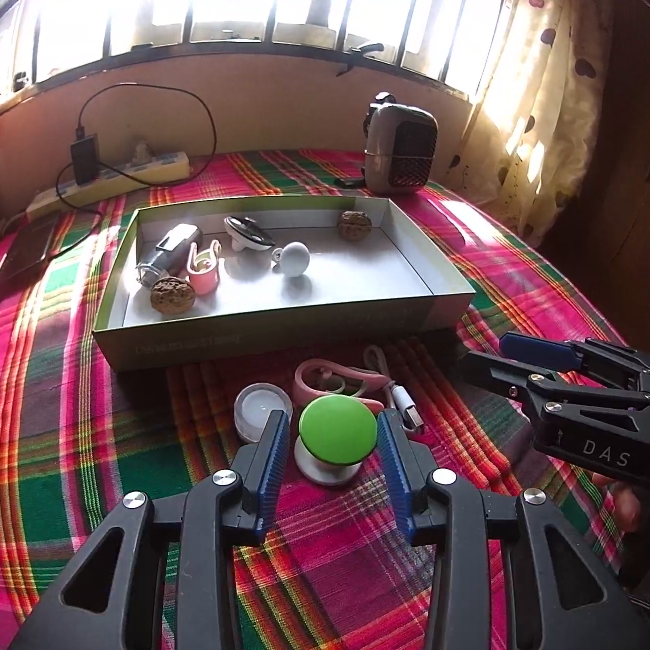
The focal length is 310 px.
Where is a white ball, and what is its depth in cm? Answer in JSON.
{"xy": [294, 260], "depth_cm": 21.7}
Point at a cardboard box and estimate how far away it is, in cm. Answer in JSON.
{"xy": [388, 283], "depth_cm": 24.7}
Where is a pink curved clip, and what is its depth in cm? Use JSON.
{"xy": [202, 265], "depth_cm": 20.3}
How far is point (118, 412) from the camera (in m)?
0.136
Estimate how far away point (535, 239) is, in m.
0.731
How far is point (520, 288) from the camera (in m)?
0.293
